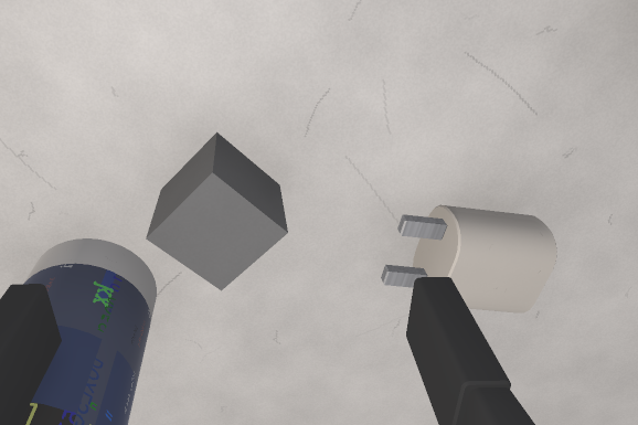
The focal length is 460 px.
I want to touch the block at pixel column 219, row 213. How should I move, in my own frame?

left by 0.4 cm, up by 1.6 cm, forward by 2.3 cm

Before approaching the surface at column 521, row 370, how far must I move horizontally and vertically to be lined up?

right by 13.0 cm, down by 9.3 cm

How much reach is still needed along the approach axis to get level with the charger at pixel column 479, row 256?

approximately 3.2 cm

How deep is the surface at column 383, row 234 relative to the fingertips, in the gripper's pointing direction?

approximately 5.6 cm

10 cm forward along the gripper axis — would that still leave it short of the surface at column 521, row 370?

nope

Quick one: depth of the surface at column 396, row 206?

approximately 17.1 cm

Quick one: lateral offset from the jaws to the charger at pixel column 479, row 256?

right by 8.0 cm

